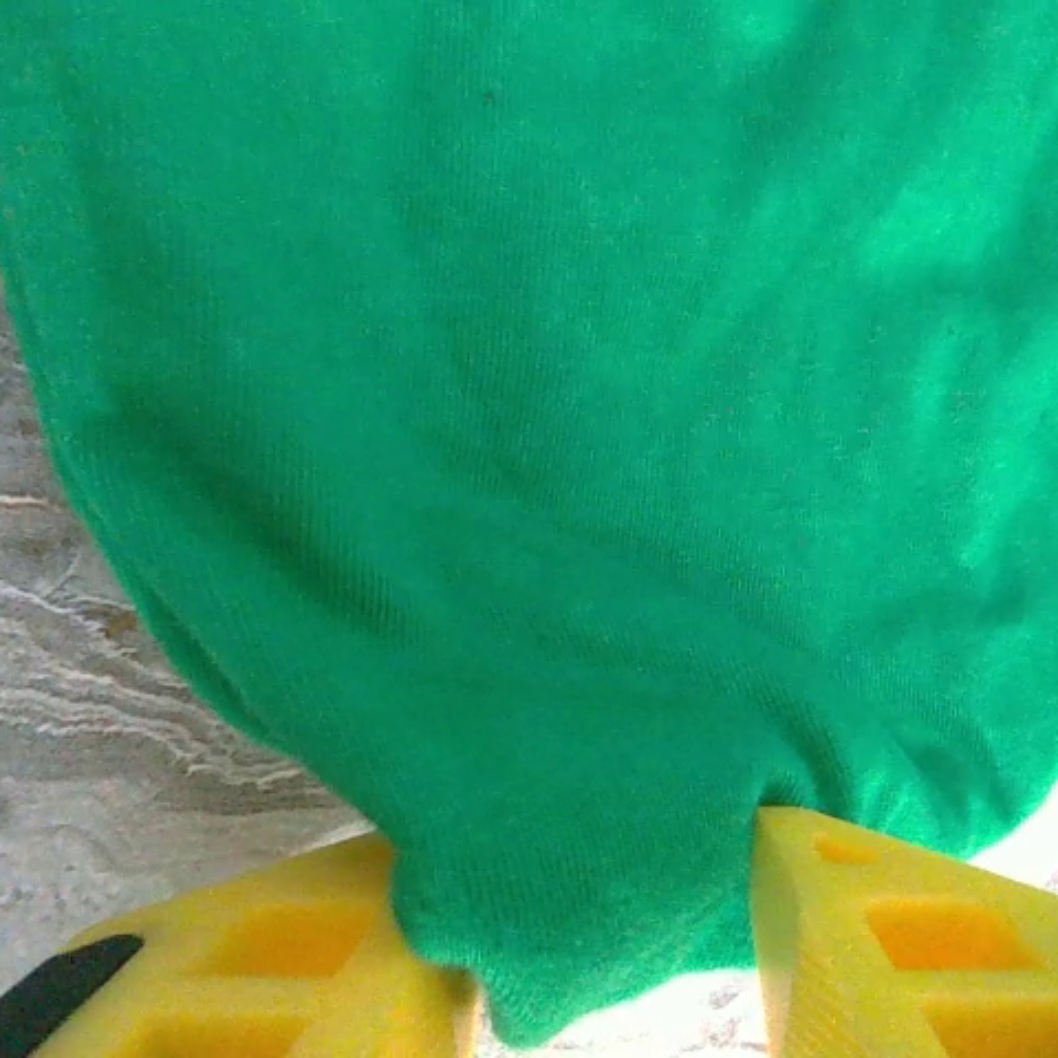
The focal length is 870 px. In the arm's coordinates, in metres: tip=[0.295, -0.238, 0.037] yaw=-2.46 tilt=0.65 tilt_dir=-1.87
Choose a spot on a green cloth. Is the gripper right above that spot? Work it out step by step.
Green cloth: pixel (620, 424)
Going straight down, the gripper lands at: (620, 855)
Error right in the image ≈ 0.011 m
Error up in the image ≈ 0.047 m
Image right, in the arm's axes = (cos(yaw), sin(yaw)) = (cos(-2.46), sin(-2.46)) = (-0.777, -0.630)
Image up, in the arm's axes = (-sin(yaw), cos(yaw)) = (0.630, -0.777)
Move = error right × image right + error up × image up = 0.011 × (-0.777, -0.630) + 0.047 × (0.630, -0.777) = (0.021, -0.043) m
New position = tip + move = (0.295, -0.238) + (0.021, -0.043) = (0.316, -0.281) m
Length of the move = √(0.021² + (-0.043)²) = 0.048 m
Lined up (within 0.02 m)? 0.048 ≥ 0.02, so no
